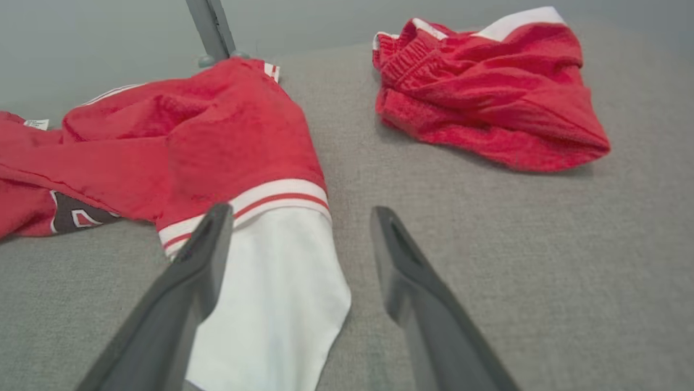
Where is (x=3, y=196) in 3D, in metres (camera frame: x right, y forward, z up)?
(-0.259, 0.234, -0.001)

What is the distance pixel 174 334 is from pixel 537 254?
0.191m

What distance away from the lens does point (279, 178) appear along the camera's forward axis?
0.630 feet

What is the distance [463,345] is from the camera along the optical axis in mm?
68

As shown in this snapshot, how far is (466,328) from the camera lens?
7.1 cm

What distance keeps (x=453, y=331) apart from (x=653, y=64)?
0.374 metres

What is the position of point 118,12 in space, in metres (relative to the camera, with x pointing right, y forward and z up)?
(-0.432, 0.619, 0.348)

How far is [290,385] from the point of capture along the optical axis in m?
0.157

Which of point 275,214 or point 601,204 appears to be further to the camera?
point 601,204

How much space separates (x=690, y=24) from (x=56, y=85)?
4.150ft

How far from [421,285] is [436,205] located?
0.152m

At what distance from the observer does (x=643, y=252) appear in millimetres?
198

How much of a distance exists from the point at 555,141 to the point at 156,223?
0.257 metres

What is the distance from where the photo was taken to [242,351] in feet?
0.553

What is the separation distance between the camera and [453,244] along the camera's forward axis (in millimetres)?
208

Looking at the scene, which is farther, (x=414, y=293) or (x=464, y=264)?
(x=464, y=264)

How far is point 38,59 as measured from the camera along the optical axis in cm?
67.2

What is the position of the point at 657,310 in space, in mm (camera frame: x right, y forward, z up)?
(146, 178, -54)

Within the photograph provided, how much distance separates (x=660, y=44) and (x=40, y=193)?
1.777ft

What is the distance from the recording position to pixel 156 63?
698 mm

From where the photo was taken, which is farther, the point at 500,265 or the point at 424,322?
the point at 500,265

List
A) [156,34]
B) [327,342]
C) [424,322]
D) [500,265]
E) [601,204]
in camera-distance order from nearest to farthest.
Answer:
[424,322], [327,342], [500,265], [601,204], [156,34]

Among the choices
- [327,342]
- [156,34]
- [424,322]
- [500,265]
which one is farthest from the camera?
[156,34]
